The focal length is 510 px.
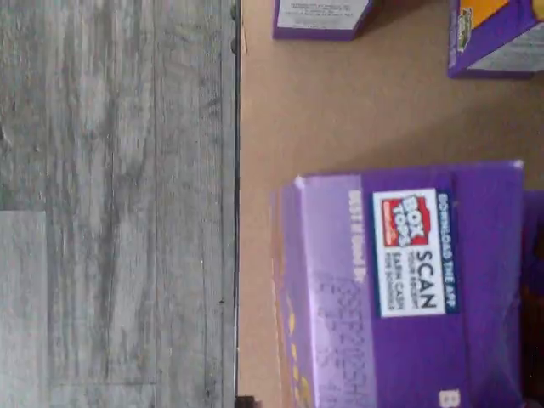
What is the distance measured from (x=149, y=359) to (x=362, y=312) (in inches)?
11.93

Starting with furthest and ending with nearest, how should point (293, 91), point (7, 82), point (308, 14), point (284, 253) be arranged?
point (7, 82), point (293, 91), point (308, 14), point (284, 253)

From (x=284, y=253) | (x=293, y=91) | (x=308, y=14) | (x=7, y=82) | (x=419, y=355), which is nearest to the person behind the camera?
(x=419, y=355)

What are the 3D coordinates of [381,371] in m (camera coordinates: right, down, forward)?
(0.020, 0.031, 0.101)

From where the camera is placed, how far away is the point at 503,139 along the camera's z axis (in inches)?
12.13

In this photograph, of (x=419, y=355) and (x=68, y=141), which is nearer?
(x=419, y=355)

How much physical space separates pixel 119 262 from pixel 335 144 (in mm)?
177

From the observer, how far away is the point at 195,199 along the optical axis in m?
0.369

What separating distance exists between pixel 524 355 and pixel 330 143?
15.3 cm

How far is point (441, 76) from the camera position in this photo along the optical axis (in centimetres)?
30.5

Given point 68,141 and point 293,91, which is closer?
point 293,91

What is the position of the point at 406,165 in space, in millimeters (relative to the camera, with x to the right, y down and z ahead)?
(76, -29, 307)

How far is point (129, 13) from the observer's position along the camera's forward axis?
1.192ft

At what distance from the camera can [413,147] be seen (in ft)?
1.007

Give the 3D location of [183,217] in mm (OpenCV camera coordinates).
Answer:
(-69, 3, 369)

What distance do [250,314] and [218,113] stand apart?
14.9 cm

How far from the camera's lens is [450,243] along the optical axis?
101mm

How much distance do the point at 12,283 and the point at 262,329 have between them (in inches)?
7.40

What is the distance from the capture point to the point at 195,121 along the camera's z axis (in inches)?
14.49

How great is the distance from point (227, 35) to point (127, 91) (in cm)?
8.1

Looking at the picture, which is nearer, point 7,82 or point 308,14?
point 308,14

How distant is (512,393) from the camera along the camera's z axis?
104mm

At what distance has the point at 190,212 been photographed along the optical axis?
0.370 m
